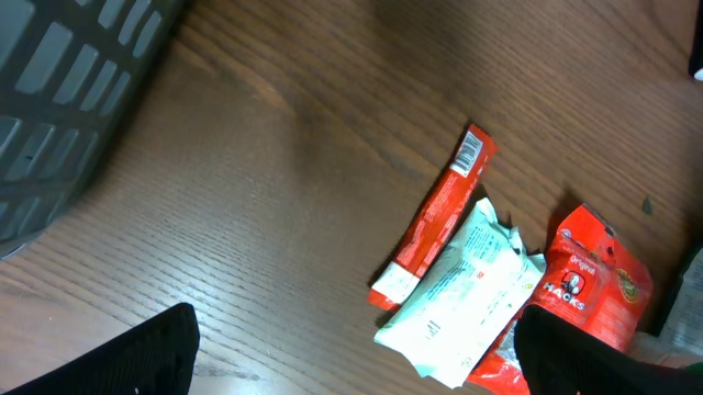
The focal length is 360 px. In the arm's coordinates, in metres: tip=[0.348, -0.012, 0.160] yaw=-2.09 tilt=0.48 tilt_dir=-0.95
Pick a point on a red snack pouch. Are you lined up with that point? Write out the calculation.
Red snack pouch: pixel (433, 225)
Going straight down, the gripper lands at: (302, 239)
Error right in the picture ≈ 0.097 m
Error up in the picture ≈ 0.010 m
Picture right, in the arm's axes = (cos(yaw), sin(yaw)) = (cos(-2.09), sin(-2.09)) = (-0.496, -0.868)
Picture up, in the arm's axes = (-sin(yaw), cos(yaw)) = (0.868, -0.496)
Move = error right × picture right + error up × picture up = 0.097 × (-0.496, -0.868) + 0.010 × (0.868, -0.496) = (-0.039, -0.089) m
New position = tip + move = (0.348, -0.012) + (-0.039, -0.089) = (0.309, -0.101) m
Distance to move = √((-0.039)² + (-0.089)²) = 0.097 m
Lined up (within 0.02 m)? 0.097 ≥ 0.02, so no
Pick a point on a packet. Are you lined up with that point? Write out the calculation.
Packet: pixel (445, 327)
Going straight down, the gripper lands at: (302, 239)
Error right in the picture ≈ 0.102 m
Error up in the picture ≈ -0.064 m
Picture right, in the arm's axes = (cos(yaw), sin(yaw)) = (cos(-2.09), sin(-2.09)) = (-0.496, -0.868)
Picture up, in the arm's axes = (-sin(yaw), cos(yaw)) = (0.868, -0.496)
Move = error right × picture right + error up × picture up = 0.102 × (-0.496, -0.868) + (-0.064) × (0.868, -0.496) = (-0.106, -0.057) m
New position = tip + move = (0.348, -0.012) + (-0.106, -0.057) = (0.242, -0.069) m
Distance to move = √((-0.106)² + (-0.057)²) = 0.120 m
Lined up (within 0.02 m)? 0.120 ≥ 0.02, so no
